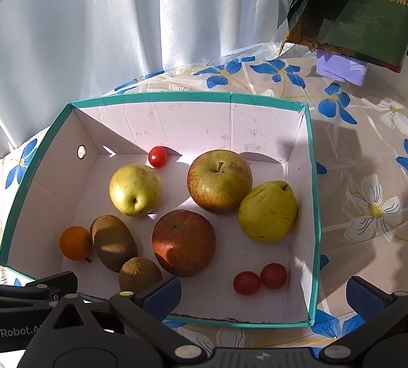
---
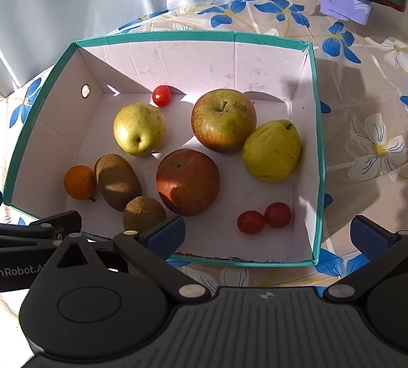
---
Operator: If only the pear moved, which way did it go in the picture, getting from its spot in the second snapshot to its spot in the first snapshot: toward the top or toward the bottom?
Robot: toward the bottom
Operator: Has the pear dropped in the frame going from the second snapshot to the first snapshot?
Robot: yes
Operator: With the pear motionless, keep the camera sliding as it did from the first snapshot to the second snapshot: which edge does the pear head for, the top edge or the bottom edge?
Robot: the top edge
